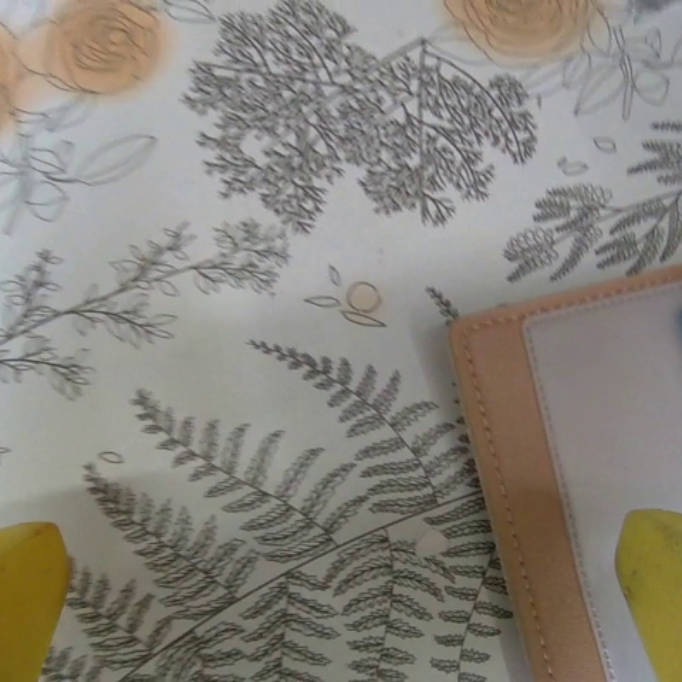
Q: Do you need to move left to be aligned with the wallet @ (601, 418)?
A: no
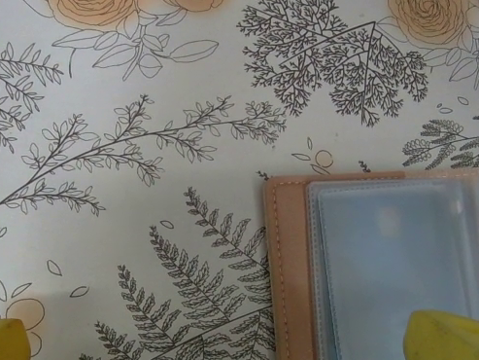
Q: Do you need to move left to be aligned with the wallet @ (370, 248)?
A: no
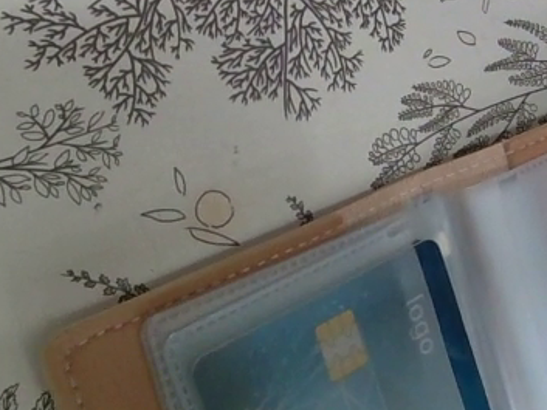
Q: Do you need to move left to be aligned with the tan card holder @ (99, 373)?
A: yes
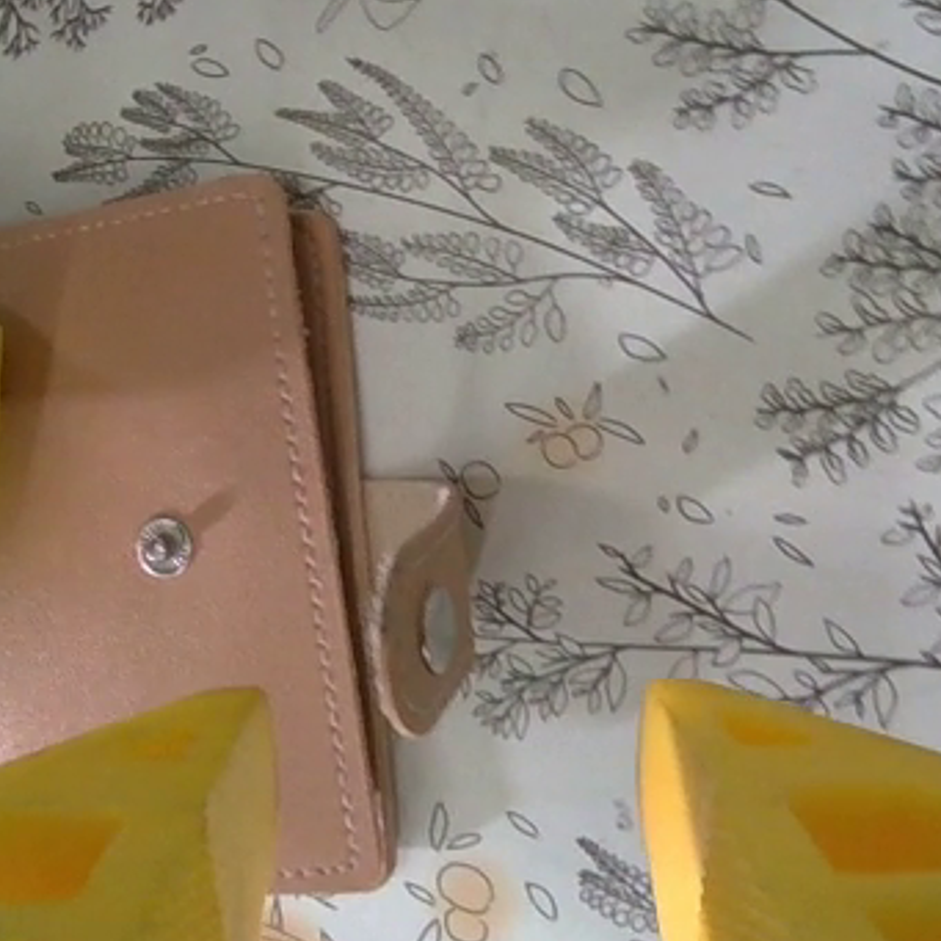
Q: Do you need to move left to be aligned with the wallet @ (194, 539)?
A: yes
